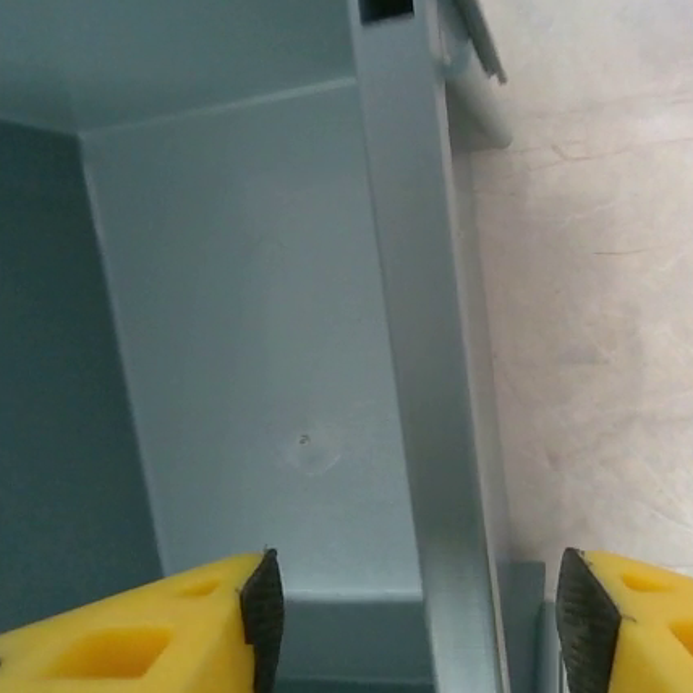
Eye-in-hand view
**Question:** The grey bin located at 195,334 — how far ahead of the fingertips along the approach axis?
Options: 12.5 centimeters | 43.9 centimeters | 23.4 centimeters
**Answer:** 12.5 centimeters

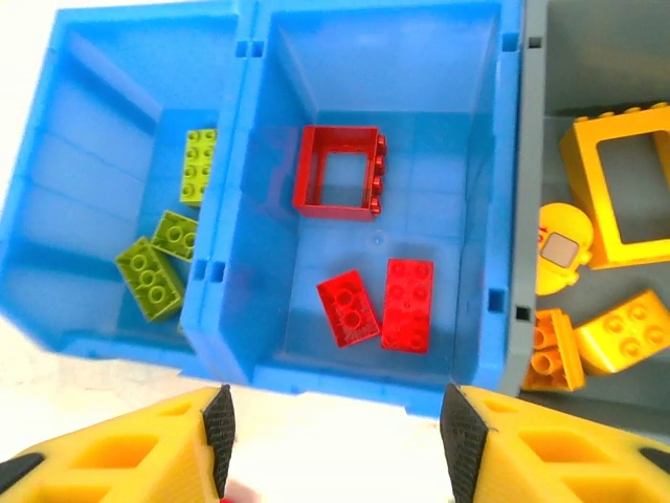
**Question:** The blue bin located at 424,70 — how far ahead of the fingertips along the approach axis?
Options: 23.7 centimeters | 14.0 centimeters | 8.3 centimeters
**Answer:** 23.7 centimeters

